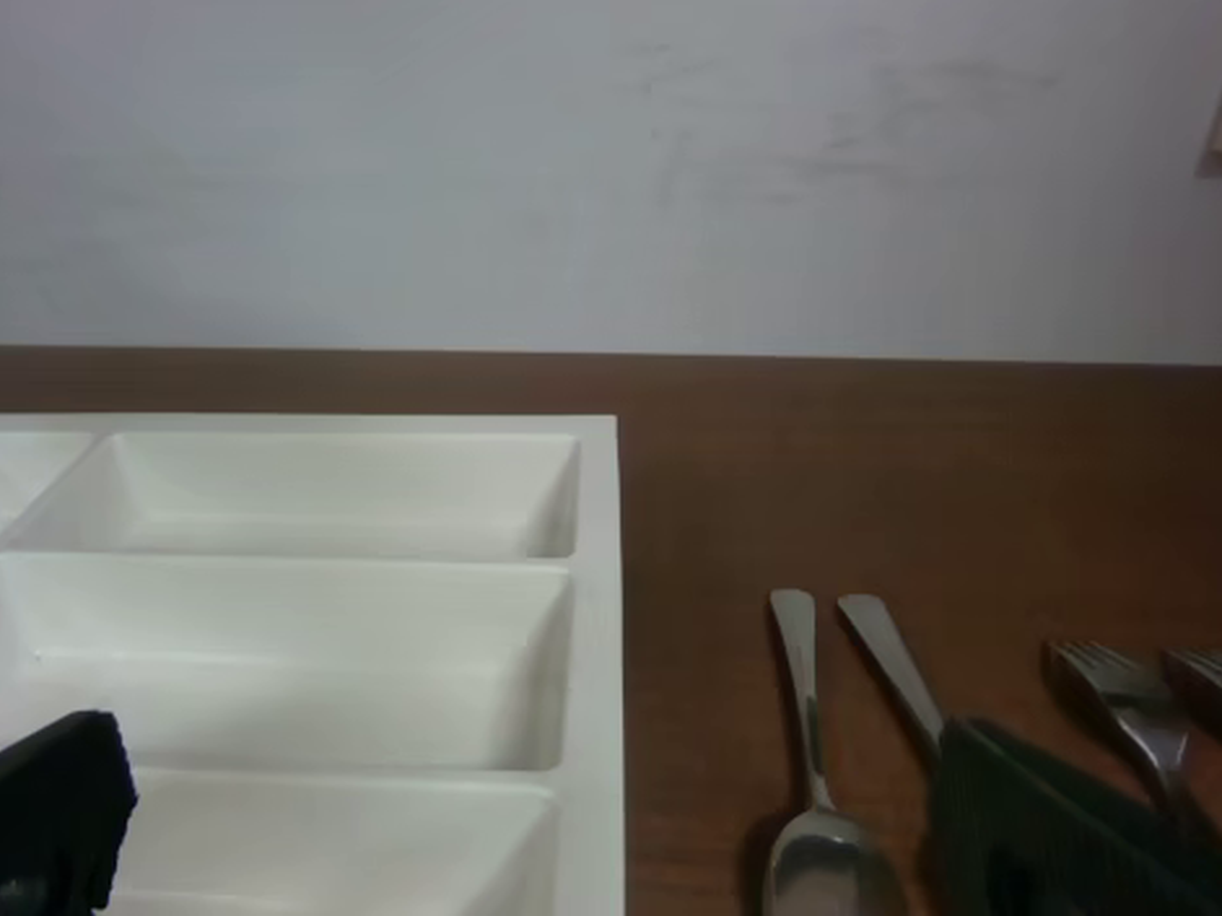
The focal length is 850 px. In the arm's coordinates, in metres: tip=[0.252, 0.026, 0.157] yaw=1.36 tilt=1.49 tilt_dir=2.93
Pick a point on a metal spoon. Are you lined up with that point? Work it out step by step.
Metal spoon: pixel (828, 878)
Where the gripper would land if it went straight down: below the picture
Gap right in the picture ≈ 0.090 m
Gap up in the picture ≈ 0.096 m
Picture right, in the arm's axes = (cos(yaw), sin(yaw)) = (cos(1.36), sin(1.36)) = (0.209, 0.978)
Picture up, in the arm's axes = (-sin(yaw), cos(yaw)) = (-0.978, 0.209)
Move = gap right · picture right + gap up · picture up = 0.090 · (0.209, 0.978) + 0.096 · (-0.978, 0.209) = (-0.075, 0.108) m
Goal = tip + move = (0.252, 0.026) + (-0.075, 0.108) = (0.177, 0.134) m
Length of the move = √((-0.075)² + 0.108²) = 0.131 m
Lined up (within 0.02 m)? 0.131 ≥ 0.02, so no
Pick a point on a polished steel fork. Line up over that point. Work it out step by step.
Polished steel fork: pixel (1106, 683)
Where the gripper would land if it went straight down: below the picture
Gap right in the picture ≈ 0.214 m
Gap up in the picture ≈ 0.165 m
Picture right, in the arm's axes = (cos(yaw), sin(yaw)) = (cos(1.36), sin(1.36)) = (0.209, 0.978)
Picture up, in the arm's axes = (-sin(yaw), cos(yaw)) = (-0.978, 0.209)
Move = gap right · picture right + gap up · picture up = 0.214 · (0.209, 0.978) + 0.165 · (-0.978, 0.209) = (-0.117, 0.244) m
Goal = tip + move = (0.252, 0.026) + (-0.117, 0.244) = (0.135, 0.270) m
Length of the move = √((-0.117)² + 0.244²) = 0.271 m
Lined up before moving (within 0.02 m)? 0.271 ≥ 0.02, so no
